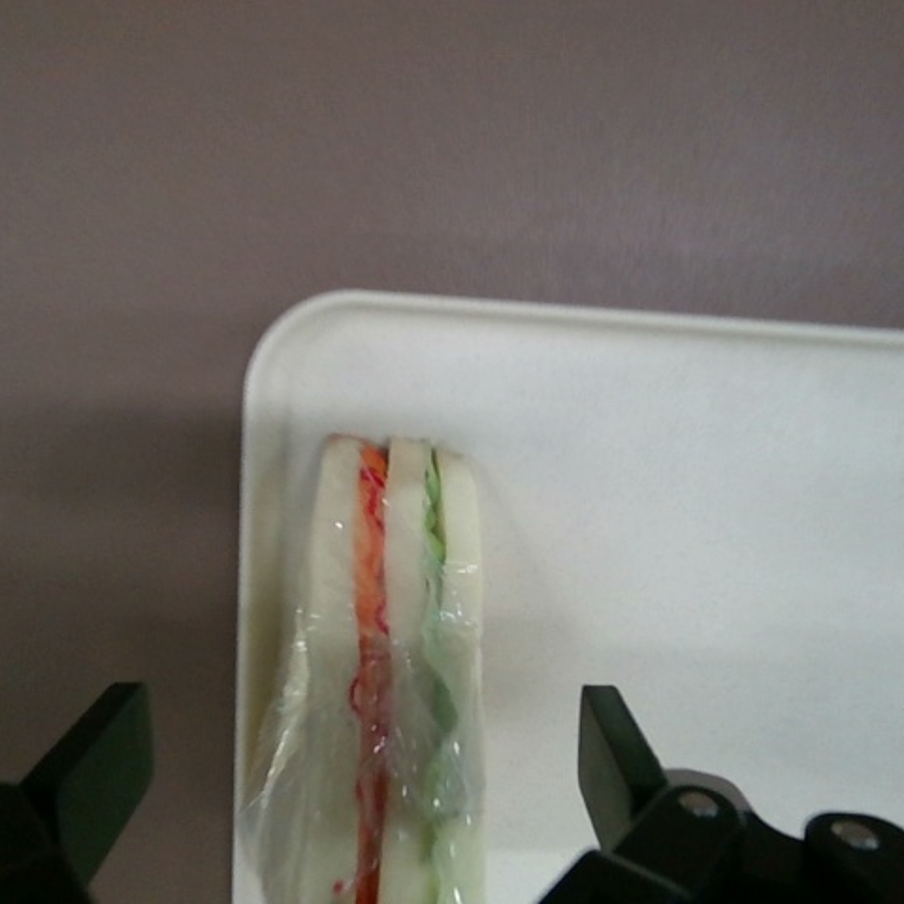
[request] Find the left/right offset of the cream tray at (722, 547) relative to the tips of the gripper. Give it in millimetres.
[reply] 110 millimetres right
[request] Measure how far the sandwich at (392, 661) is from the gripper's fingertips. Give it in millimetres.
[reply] 32 millimetres
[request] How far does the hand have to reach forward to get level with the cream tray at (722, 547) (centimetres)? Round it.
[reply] 8 centimetres
